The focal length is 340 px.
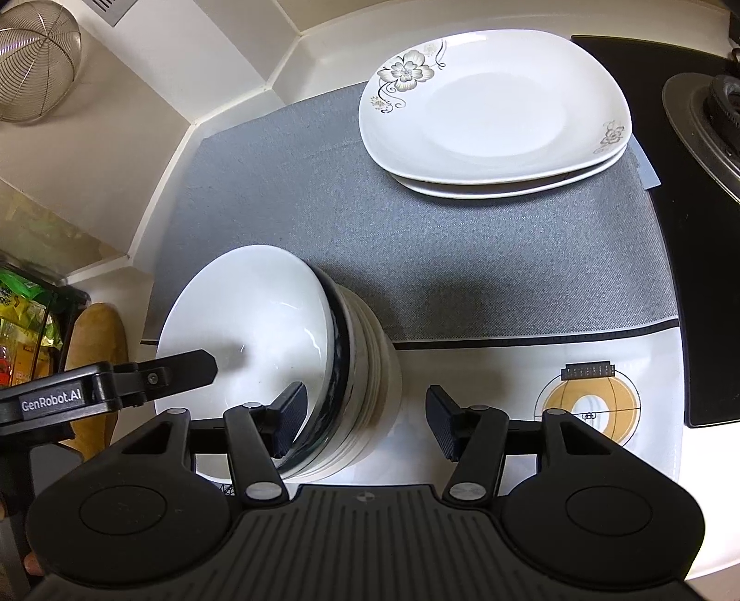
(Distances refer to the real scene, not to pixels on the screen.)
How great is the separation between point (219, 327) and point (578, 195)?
24.0 cm

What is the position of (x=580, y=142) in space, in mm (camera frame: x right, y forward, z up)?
(145, 182, 112)

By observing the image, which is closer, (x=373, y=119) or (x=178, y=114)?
(x=373, y=119)

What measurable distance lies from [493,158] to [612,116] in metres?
0.099

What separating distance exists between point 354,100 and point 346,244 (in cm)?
18.5

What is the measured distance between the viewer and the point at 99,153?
0.928 ft

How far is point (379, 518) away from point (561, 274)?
192 mm

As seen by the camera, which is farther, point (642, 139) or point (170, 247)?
point (170, 247)

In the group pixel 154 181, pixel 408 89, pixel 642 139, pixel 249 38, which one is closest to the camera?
pixel 642 139

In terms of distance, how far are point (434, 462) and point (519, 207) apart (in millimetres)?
175

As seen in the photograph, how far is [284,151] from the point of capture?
349mm

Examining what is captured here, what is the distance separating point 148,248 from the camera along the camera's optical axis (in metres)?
0.353

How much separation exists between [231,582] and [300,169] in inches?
13.50

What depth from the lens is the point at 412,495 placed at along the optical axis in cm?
5.6

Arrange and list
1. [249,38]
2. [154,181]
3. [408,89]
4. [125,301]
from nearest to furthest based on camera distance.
[408,89]
[249,38]
[154,181]
[125,301]

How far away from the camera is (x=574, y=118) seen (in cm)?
19.6

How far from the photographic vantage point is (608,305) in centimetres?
17.2

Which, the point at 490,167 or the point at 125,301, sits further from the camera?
the point at 125,301

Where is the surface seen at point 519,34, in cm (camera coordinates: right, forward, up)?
(14.1, 22.1, 25.2)

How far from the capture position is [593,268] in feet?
0.597

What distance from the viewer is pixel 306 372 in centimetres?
16.7

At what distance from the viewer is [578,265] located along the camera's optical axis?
187mm

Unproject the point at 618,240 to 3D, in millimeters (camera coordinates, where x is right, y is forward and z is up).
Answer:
(162, 177, 44)
